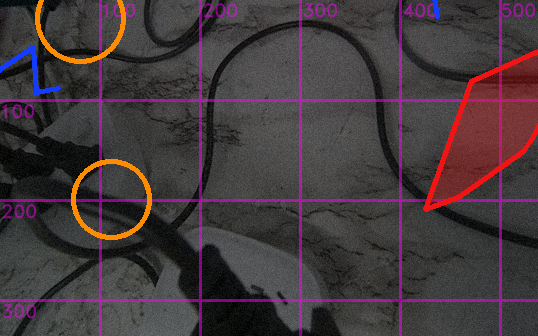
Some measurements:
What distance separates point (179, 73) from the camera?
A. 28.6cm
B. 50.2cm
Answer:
A
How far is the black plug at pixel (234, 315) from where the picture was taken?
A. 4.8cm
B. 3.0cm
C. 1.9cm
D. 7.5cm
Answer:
D
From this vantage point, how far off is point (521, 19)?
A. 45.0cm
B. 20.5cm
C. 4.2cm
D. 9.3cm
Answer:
B
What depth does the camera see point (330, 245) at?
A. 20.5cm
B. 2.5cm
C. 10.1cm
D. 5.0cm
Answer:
A
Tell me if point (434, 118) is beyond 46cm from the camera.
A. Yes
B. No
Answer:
B
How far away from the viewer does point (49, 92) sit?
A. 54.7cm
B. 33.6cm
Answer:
B
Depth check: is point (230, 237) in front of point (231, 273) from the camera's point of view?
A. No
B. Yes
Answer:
A
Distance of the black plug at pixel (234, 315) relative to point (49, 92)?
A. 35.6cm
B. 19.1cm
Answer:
A
